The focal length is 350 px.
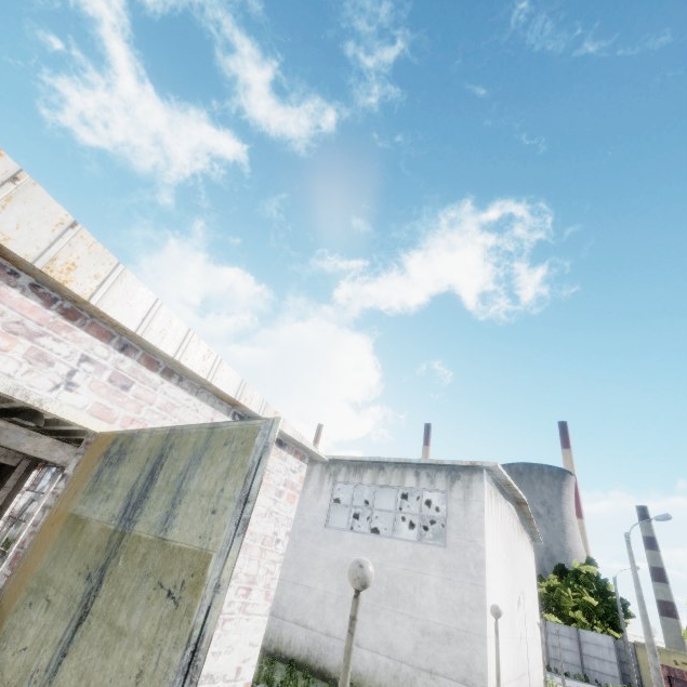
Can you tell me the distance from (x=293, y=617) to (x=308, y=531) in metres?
3.17

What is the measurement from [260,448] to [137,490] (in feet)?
4.02

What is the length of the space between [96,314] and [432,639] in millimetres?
14308

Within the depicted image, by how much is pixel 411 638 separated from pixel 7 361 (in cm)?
1454

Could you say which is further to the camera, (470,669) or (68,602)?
(470,669)

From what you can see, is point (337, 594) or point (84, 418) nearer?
point (84, 418)

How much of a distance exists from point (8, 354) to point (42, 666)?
2.46m

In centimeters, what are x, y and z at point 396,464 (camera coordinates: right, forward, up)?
(245, 1598, -563)

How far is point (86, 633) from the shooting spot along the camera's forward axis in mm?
1991

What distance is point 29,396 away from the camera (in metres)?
3.21

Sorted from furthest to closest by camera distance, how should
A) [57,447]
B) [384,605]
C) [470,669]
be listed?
[384,605] → [470,669] → [57,447]

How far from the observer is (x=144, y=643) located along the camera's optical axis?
1711mm

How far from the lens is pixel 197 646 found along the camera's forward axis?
1.53m

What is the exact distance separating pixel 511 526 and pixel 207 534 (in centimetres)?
2036

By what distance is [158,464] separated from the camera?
258 cm

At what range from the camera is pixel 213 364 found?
4.71 meters

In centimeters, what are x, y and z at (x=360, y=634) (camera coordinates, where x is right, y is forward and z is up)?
(64, 1285, -1083)

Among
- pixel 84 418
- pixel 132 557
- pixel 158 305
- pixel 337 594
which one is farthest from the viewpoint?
pixel 337 594

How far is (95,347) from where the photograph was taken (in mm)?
3740

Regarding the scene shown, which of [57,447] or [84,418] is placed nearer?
[84,418]

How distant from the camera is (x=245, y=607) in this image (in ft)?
16.1

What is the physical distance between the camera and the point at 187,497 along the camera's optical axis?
7.11 feet

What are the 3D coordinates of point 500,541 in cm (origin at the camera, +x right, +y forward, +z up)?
(678, 1496, -859)
